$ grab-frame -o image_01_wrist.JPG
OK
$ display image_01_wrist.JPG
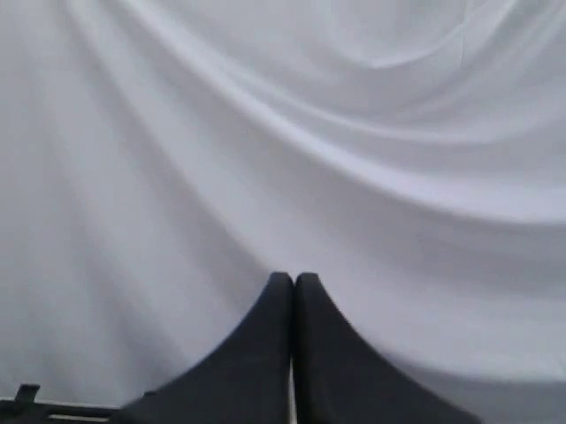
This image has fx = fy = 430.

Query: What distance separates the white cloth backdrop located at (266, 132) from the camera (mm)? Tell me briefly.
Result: About 500 mm.
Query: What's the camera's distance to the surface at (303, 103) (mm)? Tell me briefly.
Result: Maybe 504 mm.
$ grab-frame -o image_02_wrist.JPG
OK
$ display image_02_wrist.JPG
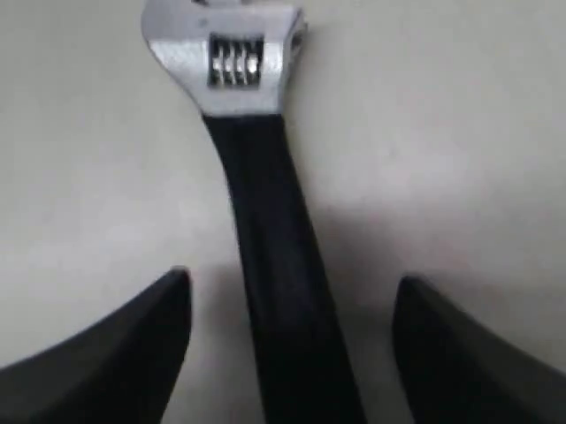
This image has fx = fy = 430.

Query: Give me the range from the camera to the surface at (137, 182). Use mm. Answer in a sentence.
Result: I'd estimate 136 mm.
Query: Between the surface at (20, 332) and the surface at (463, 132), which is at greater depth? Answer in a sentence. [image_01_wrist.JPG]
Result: I think the surface at (20, 332).
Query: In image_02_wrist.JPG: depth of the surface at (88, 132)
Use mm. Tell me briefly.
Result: Depth: 140 mm.
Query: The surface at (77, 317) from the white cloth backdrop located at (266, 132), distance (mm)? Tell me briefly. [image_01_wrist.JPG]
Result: Close to 382 mm.
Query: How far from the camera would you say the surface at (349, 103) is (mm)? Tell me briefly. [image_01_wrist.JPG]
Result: Approximately 500 mm.
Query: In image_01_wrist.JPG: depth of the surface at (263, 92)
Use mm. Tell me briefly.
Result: Somewhere near 502 mm.
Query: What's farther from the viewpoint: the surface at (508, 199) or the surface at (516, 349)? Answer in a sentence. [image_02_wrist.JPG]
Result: The surface at (508, 199) sits farther back.
